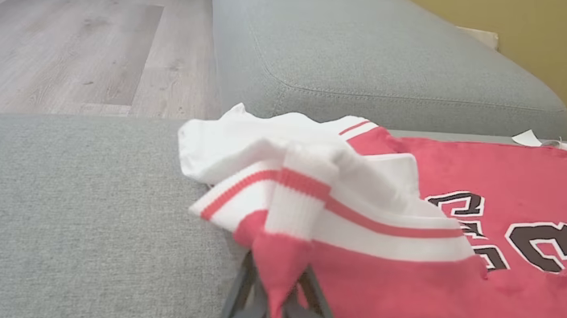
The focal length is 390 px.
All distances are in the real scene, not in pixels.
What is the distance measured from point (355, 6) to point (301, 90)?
1.392 ft

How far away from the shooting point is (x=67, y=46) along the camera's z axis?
1499 millimetres

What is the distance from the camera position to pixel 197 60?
1577mm

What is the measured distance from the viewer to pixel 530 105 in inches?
25.92

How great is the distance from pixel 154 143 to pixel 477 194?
0.24 m

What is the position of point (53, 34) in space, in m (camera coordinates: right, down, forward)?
(-0.902, -0.488, 1.594)

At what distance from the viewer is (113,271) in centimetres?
18.7

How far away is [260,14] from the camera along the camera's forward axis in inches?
32.69

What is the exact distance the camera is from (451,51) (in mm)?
736

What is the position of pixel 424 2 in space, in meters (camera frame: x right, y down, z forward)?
(0.436, -0.479, 1.315)

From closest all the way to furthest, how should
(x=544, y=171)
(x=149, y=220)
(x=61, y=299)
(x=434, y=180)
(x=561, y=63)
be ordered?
(x=61, y=299) < (x=149, y=220) < (x=434, y=180) < (x=544, y=171) < (x=561, y=63)

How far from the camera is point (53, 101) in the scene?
3.706 feet

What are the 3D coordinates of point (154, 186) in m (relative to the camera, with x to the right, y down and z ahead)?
(-0.084, 0.018, 0.254)

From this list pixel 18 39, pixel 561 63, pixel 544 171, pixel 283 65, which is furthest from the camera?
pixel 18 39

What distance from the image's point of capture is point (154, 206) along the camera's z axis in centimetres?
23.5

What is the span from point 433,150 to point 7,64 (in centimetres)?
143.1

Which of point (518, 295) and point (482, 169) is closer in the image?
point (518, 295)

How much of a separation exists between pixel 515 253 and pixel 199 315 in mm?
186

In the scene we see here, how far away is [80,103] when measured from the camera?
1136 millimetres

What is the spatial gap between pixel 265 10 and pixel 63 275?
29.53 inches

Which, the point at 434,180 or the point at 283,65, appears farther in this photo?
the point at 283,65

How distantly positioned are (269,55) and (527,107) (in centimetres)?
42.0

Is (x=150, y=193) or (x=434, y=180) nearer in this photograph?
(x=150, y=193)
